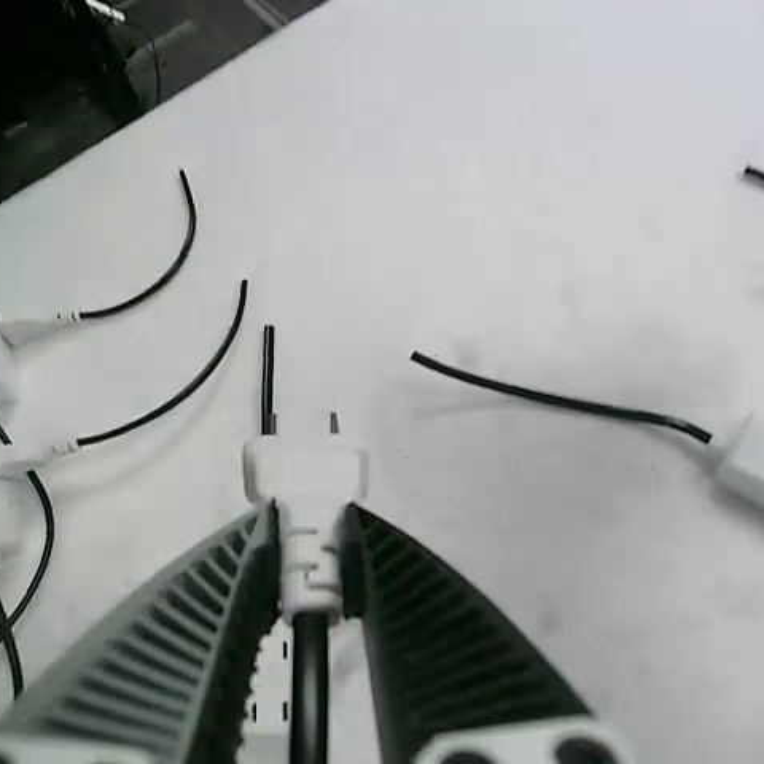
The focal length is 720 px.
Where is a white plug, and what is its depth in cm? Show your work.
Pixel: (312, 476)
Edges: (305, 439), (309, 610)
Size in pixels = sqrt((309 - 305)**2 + (610 - 439)**2) = 171 px
True size ~ 3.1 cm
Distance from the camera = focal length * true size / size in pixels = 720 * 3.1 / 171 = 13.1 cm
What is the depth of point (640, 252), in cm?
32.2
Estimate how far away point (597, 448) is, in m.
0.30
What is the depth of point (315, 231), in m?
0.34
